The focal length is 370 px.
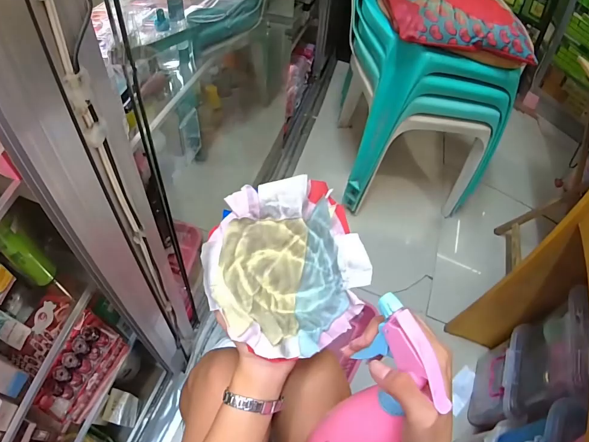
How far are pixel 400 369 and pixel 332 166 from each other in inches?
40.39

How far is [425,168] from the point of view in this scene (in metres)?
1.258

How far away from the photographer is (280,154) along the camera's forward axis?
44.90 inches

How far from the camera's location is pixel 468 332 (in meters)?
0.886

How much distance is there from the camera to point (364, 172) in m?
0.935

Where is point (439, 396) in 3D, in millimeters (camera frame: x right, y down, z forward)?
(104, 112, 217)

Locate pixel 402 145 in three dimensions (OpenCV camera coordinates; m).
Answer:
(0.405, -0.277, 1.306)

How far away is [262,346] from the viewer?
295 millimetres

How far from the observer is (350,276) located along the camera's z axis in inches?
12.97

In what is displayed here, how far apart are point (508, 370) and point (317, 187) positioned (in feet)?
2.244

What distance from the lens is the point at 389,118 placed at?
2.615 ft

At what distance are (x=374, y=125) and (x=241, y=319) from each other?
66.4cm

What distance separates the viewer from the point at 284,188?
333 mm

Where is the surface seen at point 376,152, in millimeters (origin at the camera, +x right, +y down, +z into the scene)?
(204, -166, 881)

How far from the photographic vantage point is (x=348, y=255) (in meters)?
0.331
